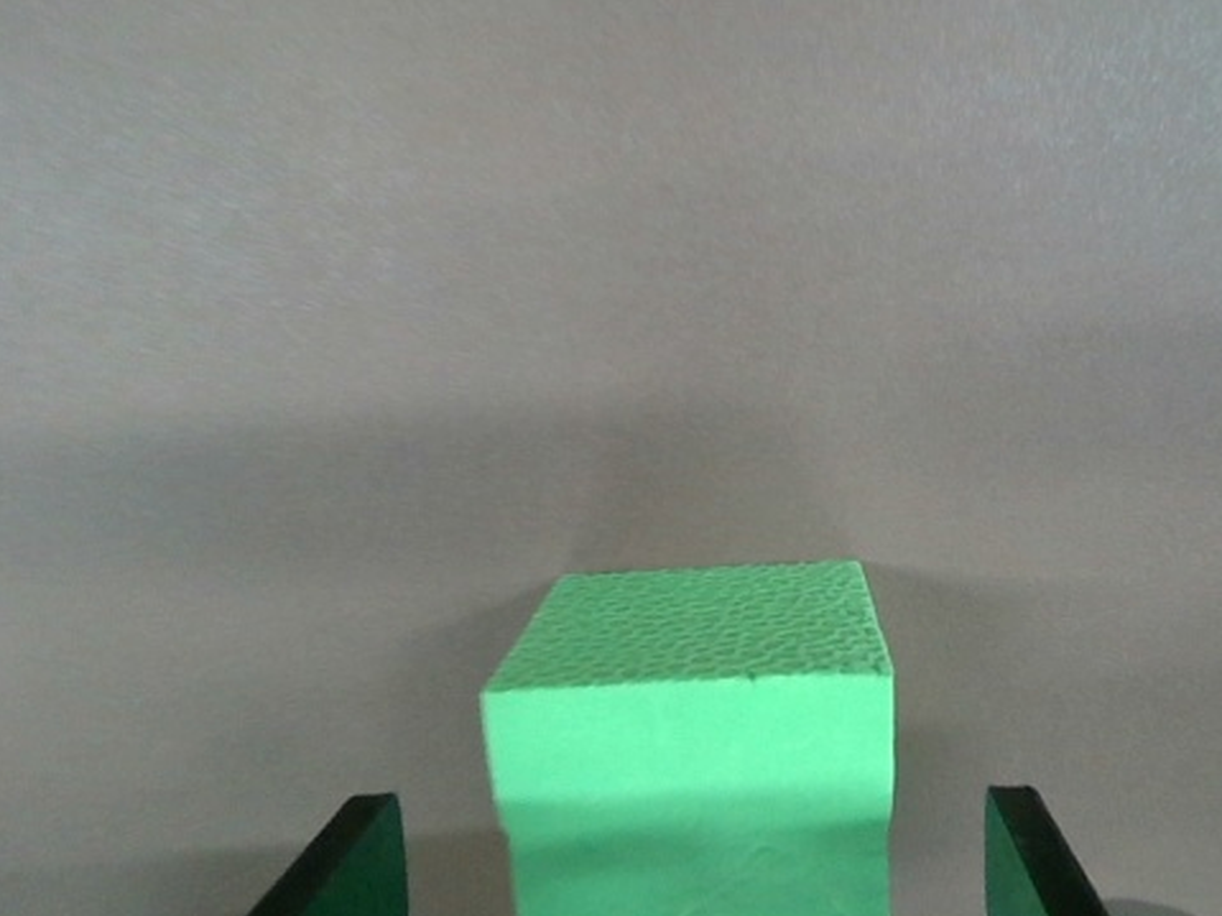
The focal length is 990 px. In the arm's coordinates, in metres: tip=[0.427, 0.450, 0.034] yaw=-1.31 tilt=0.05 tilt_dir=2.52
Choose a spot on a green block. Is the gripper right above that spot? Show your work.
Green block: at (697, 789)
Spot straight below the gripper: (696, 807)
Error right in the image ≈ 0.003 m
Error up in the image ≈ 0.017 m
Image right, in the arm's axes = (cos(yaw), sin(yaw)) = (cos(-1.31), sin(-1.31)) = (0.258, -0.966)
Image up, in the arm's axes = (-sin(yaw), cos(yaw)) = (0.966, 0.258)
Move = error right × image right + error up × image up = 0.003 × (0.258, -0.966) + 0.017 × (0.966, 0.258) = (0.017, 0.001) m
Goal = tip + move = (0.427, 0.450) + (0.017, 0.001) = (0.444, 0.451) m
Distance to move = √(0.017² + 0.001²) = 0.017 m
Lined up (within 0.02 m)? 0.017 < 0.02, so yes
